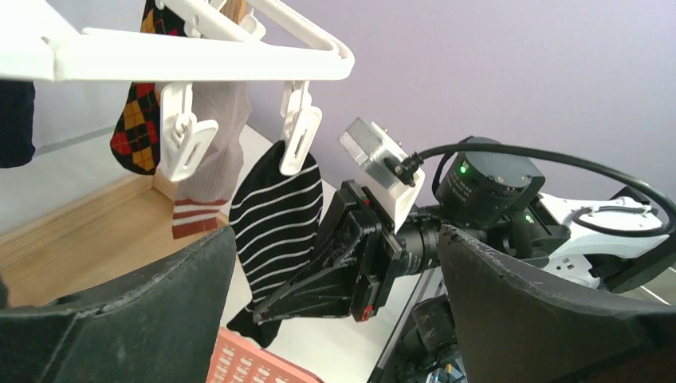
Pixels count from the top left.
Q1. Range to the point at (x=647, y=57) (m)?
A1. 0.53 metres

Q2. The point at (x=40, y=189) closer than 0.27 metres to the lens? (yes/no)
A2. no

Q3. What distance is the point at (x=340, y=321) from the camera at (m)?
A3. 0.61 metres

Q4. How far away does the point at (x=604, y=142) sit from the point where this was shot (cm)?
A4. 60 centimetres

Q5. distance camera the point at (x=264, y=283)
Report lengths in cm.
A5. 27 centimetres

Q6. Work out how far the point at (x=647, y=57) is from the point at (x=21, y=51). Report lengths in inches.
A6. 29 inches

